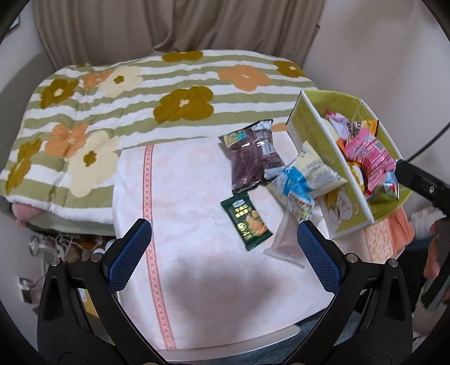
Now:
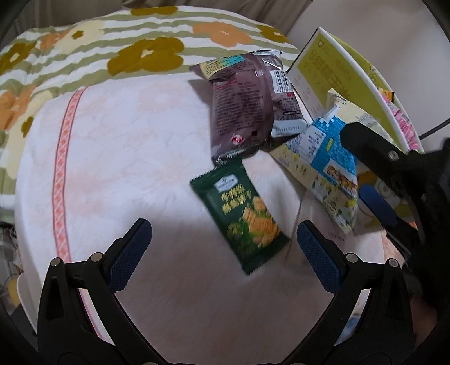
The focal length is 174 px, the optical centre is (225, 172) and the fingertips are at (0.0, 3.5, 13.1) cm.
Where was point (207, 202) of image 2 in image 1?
[228, 212]
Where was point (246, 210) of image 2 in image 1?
[247, 217]
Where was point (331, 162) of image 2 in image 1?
[290, 191]
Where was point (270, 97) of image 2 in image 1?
[261, 157]
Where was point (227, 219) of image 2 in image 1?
[237, 221]
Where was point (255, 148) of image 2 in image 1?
[256, 184]
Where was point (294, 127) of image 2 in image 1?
[277, 171]
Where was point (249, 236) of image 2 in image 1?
[248, 230]
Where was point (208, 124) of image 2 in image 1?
[230, 172]
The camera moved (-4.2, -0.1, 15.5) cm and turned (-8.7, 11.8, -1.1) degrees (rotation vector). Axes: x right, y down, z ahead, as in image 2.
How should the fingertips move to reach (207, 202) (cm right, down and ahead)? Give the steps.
Same point in image 1: (228, 212)
Lens distortion: too large to triangulate
Depth by eye ≈ 14.5 cm
Right of the camera = (x - centre x) × depth / focal length = (207 - 225) × 14.5 / 174 = -1.5 cm
Down from the camera = (y - centre y) × depth / focal length = (202 - 172) × 14.5 / 174 = 2.5 cm
Offset = (right, down, depth) - fingertips = (-1.5, 2.5, 14.5) - (0.0, 3.5, 13.1) = (-1.5, -1.0, 1.4) cm
Would closing now pinch that exact spot? no
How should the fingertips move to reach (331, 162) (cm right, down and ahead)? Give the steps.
Same point in image 1: (290, 191)
Lens distortion: too large to triangulate
Depth by eye ≈ 12.8 cm
Right of the camera ≈ 9.0 cm
Down from the camera ≈ -0.9 cm
Offset = (right, down, depth) - fingertips = (9.0, -0.9, 12.8) - (0.0, 3.5, 13.1) = (9.0, -4.4, -0.3) cm
Would closing now pinch that exact spot? no
